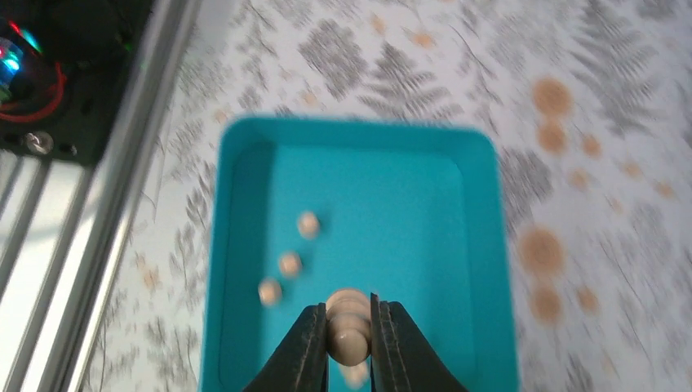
Input: I want to know how far pixel x=569, y=175 is from the camera. Reply in plain English.
Output: The estimated depth of pixel x=569, y=175 from the camera is 308 mm.
Input: Let me know the depth of pixel x=544, y=190. Reply in plain English.
Output: Pixel x=544, y=190 has a depth from the camera of 301 mm.
Input: For pixel x=561, y=33 and pixel x=153, y=34, how much farther from the camera is the first? Reply in plain English.
Output: Subtracting the depth of pixel x=153, y=34 from that of pixel x=561, y=33 gives 64 mm.
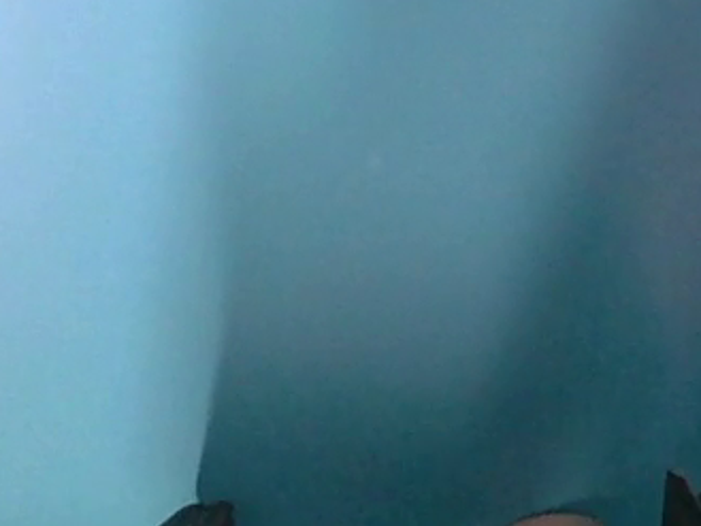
Input: I want to know how far pixel x=220, y=395 is from the camera. Reply in plain English.
Output: The estimated depth of pixel x=220, y=395 from the camera is 89 mm.
Input: Let me know the depth of pixel x=316, y=60. Reply in plain English.
Output: Pixel x=316, y=60 has a depth from the camera of 70 mm.
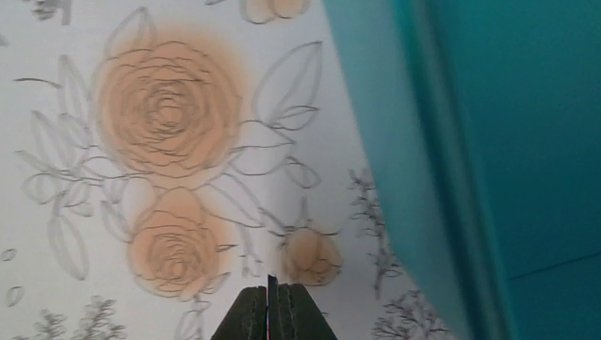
Input: I want to know how far pixel x=558, y=317 is from the camera. Reply in plain English.
Output: The estimated depth of pixel x=558, y=317 from the camera is 123 mm.
Input: Let me know the depth of pixel x=129, y=248. Reply in plain English.
Output: Pixel x=129, y=248 has a depth from the camera of 114 mm.
